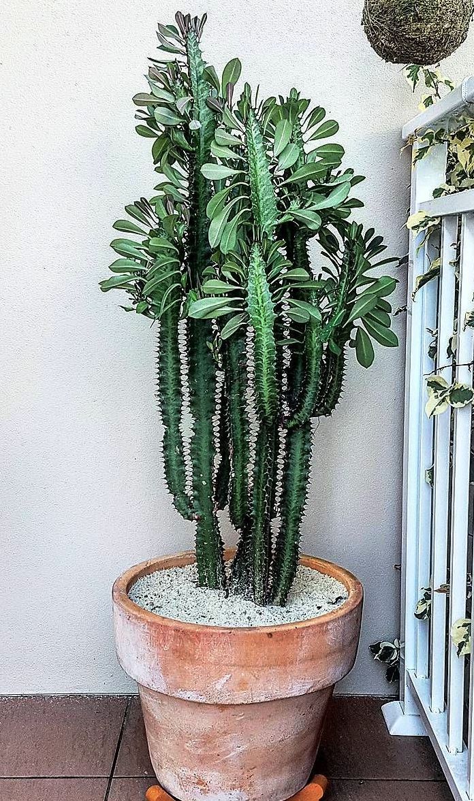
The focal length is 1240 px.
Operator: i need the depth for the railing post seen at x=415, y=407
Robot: Approximately 6.7 ft
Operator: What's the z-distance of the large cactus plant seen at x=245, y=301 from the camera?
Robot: Approximately 5.8 ft
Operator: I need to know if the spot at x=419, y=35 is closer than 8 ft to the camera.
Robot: Yes
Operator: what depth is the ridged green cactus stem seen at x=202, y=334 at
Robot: Approximately 6.2 ft
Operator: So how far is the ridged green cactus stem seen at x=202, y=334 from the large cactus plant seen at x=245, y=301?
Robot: Approximately 0.4 ft
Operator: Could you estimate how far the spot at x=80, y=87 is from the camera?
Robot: Approximately 6.9 ft
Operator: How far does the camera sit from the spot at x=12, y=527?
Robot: Approximately 7.3 ft
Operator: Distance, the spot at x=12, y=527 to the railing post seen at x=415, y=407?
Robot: Approximately 2.5 ft
